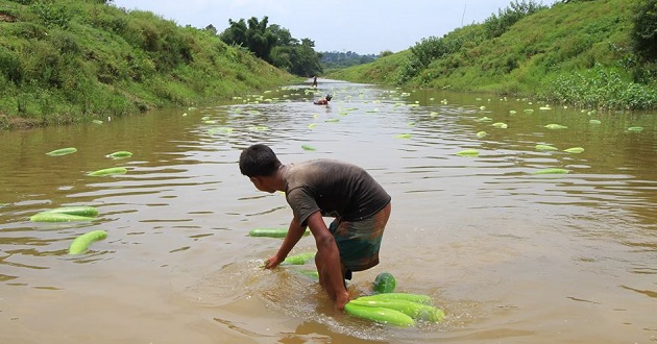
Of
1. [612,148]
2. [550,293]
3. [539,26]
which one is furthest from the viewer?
[539,26]

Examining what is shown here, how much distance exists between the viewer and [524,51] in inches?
1422

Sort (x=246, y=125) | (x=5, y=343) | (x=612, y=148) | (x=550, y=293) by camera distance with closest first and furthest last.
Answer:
(x=5, y=343) < (x=550, y=293) < (x=612, y=148) < (x=246, y=125)

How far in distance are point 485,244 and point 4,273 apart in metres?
4.13

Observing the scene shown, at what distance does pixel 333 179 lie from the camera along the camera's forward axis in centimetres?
396

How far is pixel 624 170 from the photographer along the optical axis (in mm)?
8844

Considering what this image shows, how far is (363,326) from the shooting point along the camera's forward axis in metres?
3.74

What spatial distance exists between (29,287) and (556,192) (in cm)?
604

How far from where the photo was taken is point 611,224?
19.5 ft

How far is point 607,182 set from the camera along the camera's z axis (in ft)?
26.0

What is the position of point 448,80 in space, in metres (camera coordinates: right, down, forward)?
(8.95, -6.78, 43.06)

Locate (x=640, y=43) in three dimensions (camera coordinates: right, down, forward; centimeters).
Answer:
(1233, -508, 2288)

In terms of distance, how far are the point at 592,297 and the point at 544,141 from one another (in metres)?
8.64

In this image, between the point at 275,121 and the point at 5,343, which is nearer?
the point at 5,343

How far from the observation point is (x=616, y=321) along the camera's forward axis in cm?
372

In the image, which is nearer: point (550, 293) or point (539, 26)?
point (550, 293)

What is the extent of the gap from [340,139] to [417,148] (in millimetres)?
2050

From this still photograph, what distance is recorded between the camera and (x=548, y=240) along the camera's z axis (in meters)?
5.53

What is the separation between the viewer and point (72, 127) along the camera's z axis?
14.0 meters

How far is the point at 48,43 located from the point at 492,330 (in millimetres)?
16249

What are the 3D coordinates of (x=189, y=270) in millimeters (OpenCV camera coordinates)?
(-1149, 813, 4781)

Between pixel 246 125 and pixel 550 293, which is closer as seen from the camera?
pixel 550 293

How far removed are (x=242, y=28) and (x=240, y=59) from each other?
23788mm
